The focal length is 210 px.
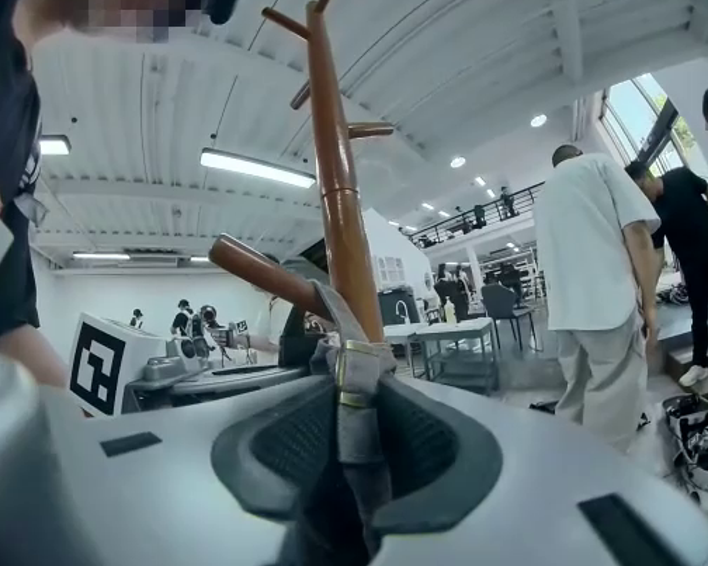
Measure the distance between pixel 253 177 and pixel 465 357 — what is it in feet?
10.571

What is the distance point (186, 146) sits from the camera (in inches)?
62.07

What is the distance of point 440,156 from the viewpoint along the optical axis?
7.044 feet

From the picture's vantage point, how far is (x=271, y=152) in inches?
78.60

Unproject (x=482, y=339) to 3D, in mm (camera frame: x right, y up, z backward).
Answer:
(1102, -498, -1635)

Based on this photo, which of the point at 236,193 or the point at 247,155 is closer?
the point at 247,155

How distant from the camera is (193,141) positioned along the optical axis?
1.541m

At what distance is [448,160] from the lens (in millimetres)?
2100

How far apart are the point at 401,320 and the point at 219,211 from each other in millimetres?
3117

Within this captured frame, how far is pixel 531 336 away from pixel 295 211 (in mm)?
3741

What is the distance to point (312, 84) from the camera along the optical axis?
7.15 inches

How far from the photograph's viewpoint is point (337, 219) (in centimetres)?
15.4

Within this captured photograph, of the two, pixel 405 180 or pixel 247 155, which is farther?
pixel 405 180

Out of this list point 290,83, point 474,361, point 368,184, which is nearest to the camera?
point 290,83

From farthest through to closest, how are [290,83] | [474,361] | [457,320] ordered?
[457,320], [474,361], [290,83]

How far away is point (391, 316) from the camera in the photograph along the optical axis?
2885 millimetres

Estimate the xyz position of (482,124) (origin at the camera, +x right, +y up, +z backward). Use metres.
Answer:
(1.363, 1.689, -1.700)

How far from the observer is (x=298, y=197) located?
3031 millimetres

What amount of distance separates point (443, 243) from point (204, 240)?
16.090 ft

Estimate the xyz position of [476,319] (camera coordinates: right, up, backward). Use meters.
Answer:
(1.290, -0.398, -2.033)

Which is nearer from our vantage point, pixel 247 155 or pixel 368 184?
pixel 247 155

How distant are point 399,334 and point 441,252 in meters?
2.990

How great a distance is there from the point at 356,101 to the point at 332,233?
207.8 cm
